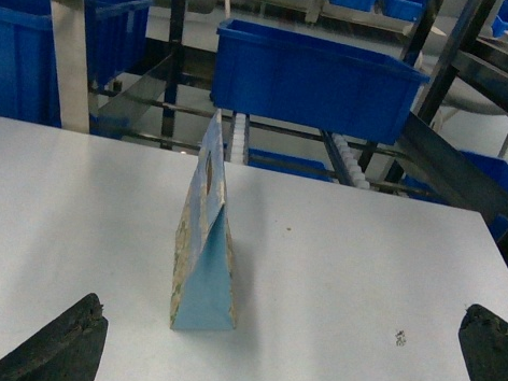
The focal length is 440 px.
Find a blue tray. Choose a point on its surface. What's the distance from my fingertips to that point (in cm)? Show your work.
Where the fingertips would meet: at (285, 312), depth: about 10.1 cm
Blue tray: at (281, 74), depth: about 92.8 cm
Ahead = object depth - fingertip depth = 92.8 - 10.1 = 82.7 cm
Right of the fingertips: about 6.6 cm
Down from the fingertips: about -32.2 cm
Straight-line distance = sqrt(ahead^2 + right^2 + down^2) = sqrt(82.7^2 + 6.6^2 + (-32.2)^2) = 89.0 cm
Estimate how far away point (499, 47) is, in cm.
100.5
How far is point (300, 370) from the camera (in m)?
0.375
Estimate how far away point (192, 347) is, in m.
0.372
